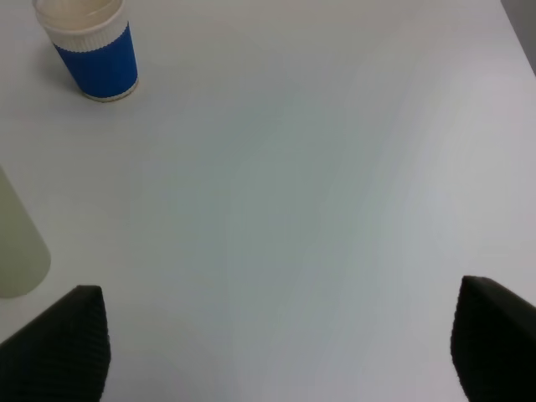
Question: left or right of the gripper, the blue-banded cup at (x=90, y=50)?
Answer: left

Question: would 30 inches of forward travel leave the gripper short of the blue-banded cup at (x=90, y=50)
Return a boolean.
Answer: false

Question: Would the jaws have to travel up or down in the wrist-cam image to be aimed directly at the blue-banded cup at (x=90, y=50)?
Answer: up

